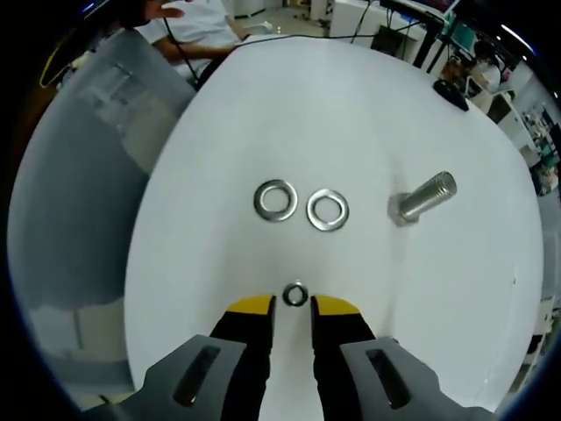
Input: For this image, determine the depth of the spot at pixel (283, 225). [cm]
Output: 14 cm.
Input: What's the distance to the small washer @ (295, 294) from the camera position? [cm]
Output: 13 cm.
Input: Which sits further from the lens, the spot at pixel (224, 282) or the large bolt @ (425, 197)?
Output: The spot at pixel (224, 282).
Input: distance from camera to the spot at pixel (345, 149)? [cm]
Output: 17 cm.
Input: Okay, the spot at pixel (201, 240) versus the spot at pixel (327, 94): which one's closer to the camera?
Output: The spot at pixel (201, 240).
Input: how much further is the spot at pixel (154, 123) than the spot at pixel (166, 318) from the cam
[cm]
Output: 6 cm.
